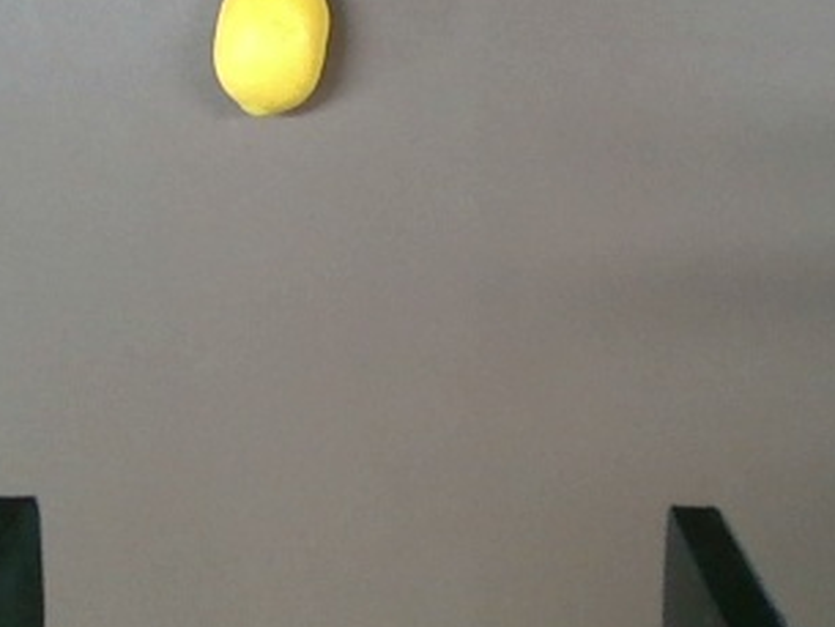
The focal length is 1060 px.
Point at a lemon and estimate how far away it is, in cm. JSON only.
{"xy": [269, 42], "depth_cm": 57.4}
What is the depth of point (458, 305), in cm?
64.9
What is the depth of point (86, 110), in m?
0.640
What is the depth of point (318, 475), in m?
0.666
